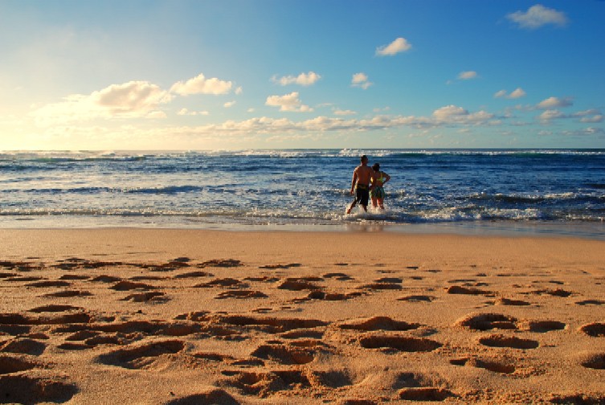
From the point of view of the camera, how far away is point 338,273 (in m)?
4.91

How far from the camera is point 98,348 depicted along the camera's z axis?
2.63 meters

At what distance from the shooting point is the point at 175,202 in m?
13.0

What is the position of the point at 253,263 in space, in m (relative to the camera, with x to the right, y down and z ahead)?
(-0.61, 0.75, 5.51)

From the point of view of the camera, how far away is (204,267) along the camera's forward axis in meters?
5.16

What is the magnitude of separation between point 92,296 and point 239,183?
1544 centimetres

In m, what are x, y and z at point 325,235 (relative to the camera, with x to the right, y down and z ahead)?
(0.42, 0.60, 7.98)

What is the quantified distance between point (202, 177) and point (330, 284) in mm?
19338

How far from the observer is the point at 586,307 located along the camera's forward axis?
3.59m

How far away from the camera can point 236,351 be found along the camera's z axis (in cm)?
265

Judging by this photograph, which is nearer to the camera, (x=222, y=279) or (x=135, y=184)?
(x=222, y=279)

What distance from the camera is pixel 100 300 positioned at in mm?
3705

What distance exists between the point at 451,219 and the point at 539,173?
54.4ft

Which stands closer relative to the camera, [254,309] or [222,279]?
[254,309]

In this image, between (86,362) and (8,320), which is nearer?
(86,362)

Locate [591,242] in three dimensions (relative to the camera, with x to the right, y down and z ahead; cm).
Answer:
(481, 66, 738)

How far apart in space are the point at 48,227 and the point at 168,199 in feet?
16.5

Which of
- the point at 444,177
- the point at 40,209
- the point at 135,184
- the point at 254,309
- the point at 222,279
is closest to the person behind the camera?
the point at 254,309

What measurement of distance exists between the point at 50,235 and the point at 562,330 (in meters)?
7.45

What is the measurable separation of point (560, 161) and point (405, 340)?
1491 inches

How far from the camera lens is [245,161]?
128ft

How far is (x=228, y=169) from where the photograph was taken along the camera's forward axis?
28.4m

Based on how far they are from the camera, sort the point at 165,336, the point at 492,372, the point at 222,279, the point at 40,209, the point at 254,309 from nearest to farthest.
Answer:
the point at 492,372 → the point at 165,336 → the point at 254,309 → the point at 222,279 → the point at 40,209
